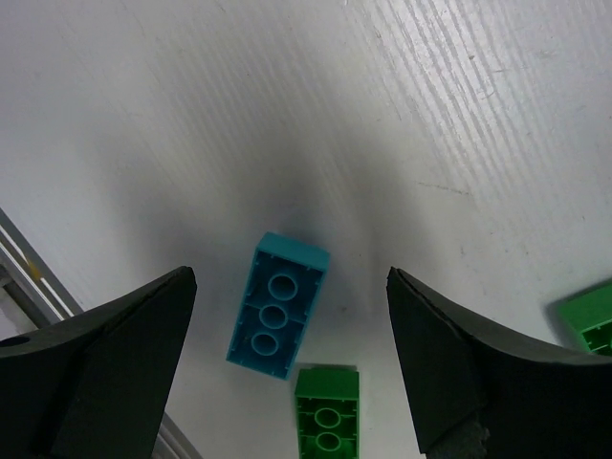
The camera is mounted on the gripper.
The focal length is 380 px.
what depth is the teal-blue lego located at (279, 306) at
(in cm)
16.6 centimetres
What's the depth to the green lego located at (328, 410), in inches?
7.6 inches
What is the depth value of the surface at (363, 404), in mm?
208 millimetres
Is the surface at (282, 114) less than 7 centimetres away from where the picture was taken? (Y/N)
N
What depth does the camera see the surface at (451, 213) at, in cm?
16.4 centimetres
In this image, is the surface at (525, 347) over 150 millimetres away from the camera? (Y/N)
N
